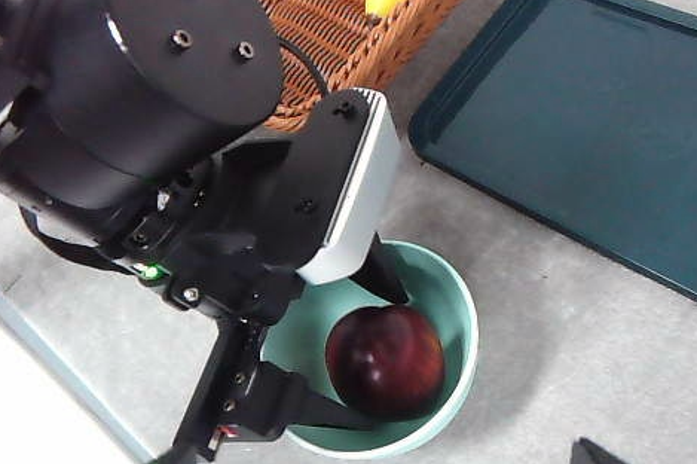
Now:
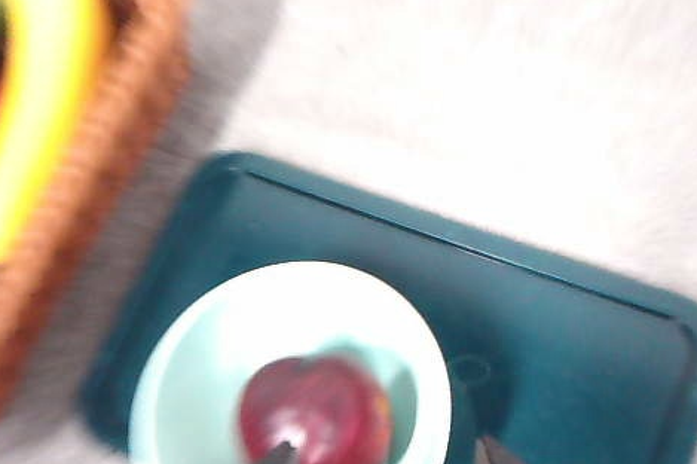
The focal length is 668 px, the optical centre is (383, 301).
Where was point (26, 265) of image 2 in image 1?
[414, 6]
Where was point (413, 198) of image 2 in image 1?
[694, 12]
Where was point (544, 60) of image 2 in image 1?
out of view
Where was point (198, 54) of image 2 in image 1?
out of view
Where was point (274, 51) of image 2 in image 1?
out of view
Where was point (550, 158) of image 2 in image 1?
out of view
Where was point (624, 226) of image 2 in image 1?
out of view
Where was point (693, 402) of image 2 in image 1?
out of view
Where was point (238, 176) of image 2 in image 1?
out of view
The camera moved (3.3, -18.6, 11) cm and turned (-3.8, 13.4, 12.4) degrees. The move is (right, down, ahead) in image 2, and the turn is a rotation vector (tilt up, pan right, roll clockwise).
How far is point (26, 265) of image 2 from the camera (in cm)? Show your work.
In image 1: (414, 6)
Lens distortion: small
Without the rotation = (414, 6) rotated by (3.8, -13.4, -12.4) degrees = (182, -40)
Disparity in y = -40 - 265 = -305 px
Pixels from centre = -40 - 301 = -341 px
Depth = (focal length * move down - pixels from centre * move ahead) / disparity = (668 * (-18.6) - (-341) * 11) / (-305) = (-12424.8 - (-3751)) / (-305) = -8673.8 / (-305) = 28.4 cm
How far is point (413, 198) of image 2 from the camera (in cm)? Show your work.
In image 1: (694, 12)
Lens distortion: small
Without the rotation = (694, 12) rotated by (3.8, -13.4, -12.4) degrees = (458, -63)
Disparity in y = -63 - 198 = -261 px
Pixels from centre = -63 - 301 = -364 px
Depth = (focal length * move down - pixels from centre * move ahead) / disparity = (668 * (-18.6) - (-364) * 11) / (-261) = (-12424.8 - (-4004)) / (-261) = -8420.8 / (-261) = 32.3 cm
